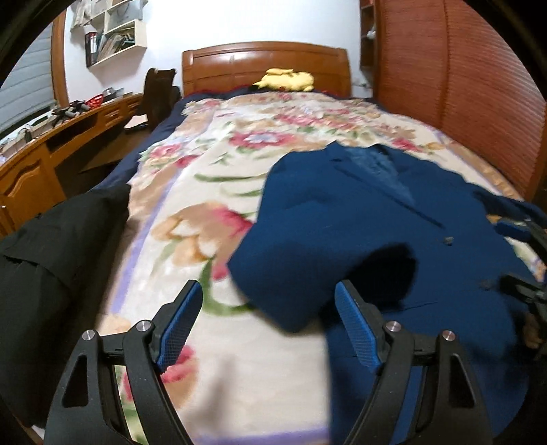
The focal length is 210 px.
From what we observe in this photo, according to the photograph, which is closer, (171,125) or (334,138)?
(334,138)

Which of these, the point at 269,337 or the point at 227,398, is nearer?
the point at 227,398

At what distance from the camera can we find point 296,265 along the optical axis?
159 millimetres

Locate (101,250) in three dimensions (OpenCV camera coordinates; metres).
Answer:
(-0.204, 0.025, 0.199)

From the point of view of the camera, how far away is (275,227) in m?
0.193

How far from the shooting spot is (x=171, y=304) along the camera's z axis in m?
0.087

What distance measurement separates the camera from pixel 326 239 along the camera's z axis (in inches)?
6.33

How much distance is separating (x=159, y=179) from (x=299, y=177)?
0.300 m

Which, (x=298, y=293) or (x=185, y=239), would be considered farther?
(x=185, y=239)

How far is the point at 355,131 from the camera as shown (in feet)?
2.144

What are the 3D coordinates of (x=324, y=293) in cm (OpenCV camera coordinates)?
(4.3, 4.7, 15.1)

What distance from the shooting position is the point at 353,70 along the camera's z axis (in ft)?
4.670

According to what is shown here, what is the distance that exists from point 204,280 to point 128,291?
3.92 inches

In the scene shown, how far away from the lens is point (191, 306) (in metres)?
0.094

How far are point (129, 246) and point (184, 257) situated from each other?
0.101 meters

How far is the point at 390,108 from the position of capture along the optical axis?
3.874 ft

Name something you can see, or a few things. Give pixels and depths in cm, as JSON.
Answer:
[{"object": "flowered blanket", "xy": [205, 212], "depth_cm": 31.3}]

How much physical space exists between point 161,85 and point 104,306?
4.006 ft
